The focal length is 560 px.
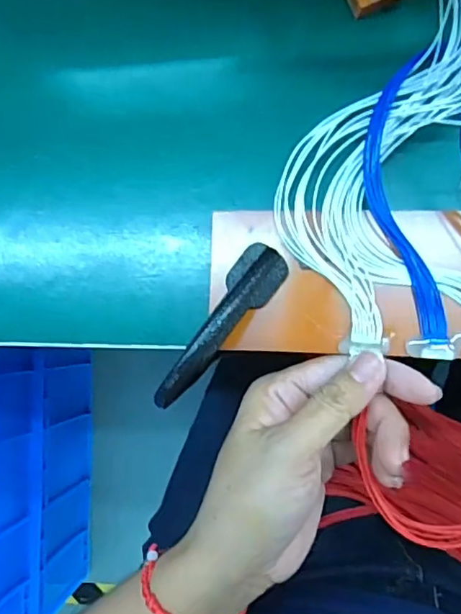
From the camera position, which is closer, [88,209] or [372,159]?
[372,159]

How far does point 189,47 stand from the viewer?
33.6 cm

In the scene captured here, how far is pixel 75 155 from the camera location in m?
0.330

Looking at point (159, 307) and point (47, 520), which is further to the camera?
point (47, 520)

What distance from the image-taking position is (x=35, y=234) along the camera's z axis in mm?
320

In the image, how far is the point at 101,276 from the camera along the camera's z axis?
0.314 meters

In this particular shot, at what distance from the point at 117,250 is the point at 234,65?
126 mm

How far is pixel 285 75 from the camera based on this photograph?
317mm

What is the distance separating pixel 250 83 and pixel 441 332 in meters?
0.174

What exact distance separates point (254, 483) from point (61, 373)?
717 millimetres

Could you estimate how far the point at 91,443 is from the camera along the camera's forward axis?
1.057 metres

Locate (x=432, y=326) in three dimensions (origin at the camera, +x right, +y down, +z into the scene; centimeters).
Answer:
(9.8, 1.0, 27.4)

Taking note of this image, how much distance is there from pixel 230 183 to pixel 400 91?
3.78 inches

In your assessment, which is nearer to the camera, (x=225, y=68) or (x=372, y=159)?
(x=372, y=159)

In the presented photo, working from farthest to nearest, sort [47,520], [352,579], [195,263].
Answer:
1. [47,520]
2. [352,579]
3. [195,263]

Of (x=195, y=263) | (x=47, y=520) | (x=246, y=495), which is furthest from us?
(x=47, y=520)

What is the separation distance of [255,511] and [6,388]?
62.1 centimetres

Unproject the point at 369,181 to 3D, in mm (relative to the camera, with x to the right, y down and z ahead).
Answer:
(68, -61, 278)

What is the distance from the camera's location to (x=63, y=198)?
323 mm

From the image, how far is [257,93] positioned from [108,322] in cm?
15.3

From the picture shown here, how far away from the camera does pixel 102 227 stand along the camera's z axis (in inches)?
12.42

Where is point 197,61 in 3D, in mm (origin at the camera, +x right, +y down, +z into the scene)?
(-19, -144, 332)

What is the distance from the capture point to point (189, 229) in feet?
1.011
